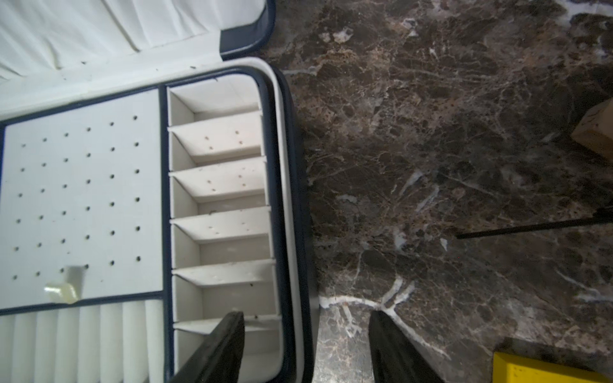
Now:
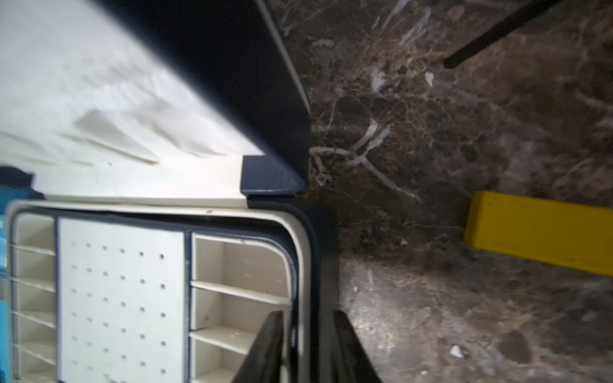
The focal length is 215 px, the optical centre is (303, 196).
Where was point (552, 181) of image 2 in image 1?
[553, 343]
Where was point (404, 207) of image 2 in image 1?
[434, 363]
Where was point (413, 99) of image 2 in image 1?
[432, 260]
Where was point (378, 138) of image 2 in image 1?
[404, 293]
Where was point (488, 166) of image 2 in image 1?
[502, 327]
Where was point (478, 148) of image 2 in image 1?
[491, 310]
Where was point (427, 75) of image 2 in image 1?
[442, 240]
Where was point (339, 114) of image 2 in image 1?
[366, 266]
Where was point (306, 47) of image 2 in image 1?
[330, 199]
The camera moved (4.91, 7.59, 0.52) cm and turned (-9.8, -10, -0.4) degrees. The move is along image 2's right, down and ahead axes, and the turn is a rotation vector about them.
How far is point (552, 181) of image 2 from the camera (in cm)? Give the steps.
In image 1: (553, 343)
Lens distortion: small, but non-square pixels can throw off triangulation
Estimated depth ≈ 11.7 cm
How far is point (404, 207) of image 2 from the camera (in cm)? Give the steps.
In image 1: (434, 363)
Lens distortion: small, but non-square pixels can throw off triangulation
Estimated depth ≈ 14.0 cm
